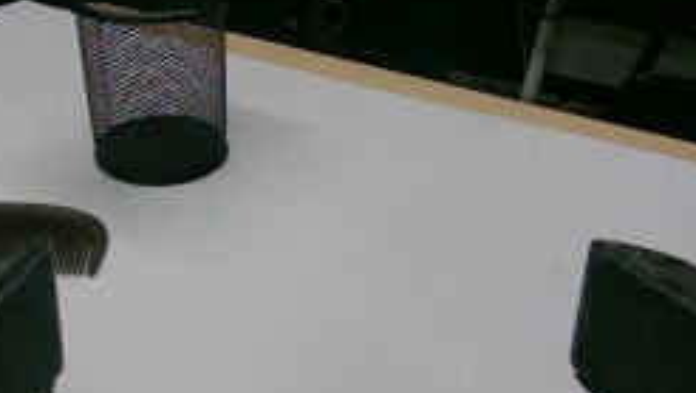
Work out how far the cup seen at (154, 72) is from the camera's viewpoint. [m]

0.310 m

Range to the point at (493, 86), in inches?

79.8 in

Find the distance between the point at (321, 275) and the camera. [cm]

29.2 cm

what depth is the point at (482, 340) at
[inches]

10.5 in

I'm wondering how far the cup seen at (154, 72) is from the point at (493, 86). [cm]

182.3 cm

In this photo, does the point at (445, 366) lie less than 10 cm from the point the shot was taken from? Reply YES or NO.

NO

